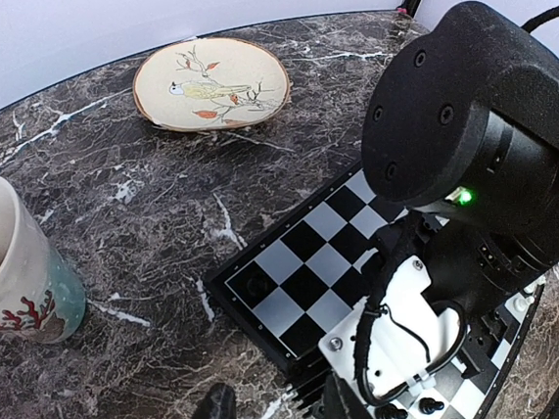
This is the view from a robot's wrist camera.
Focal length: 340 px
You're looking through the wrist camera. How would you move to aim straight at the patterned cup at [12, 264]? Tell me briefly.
Approximately 14.5 centimetres to the left and 0.4 centimetres up.
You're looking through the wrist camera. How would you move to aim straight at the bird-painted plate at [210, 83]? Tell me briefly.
Approximately 8.5 centimetres to the left and 7.9 centimetres up.
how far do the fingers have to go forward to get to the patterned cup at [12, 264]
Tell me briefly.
5.8 centimetres forward.
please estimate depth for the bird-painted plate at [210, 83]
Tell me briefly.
Close to 40.9 centimetres.
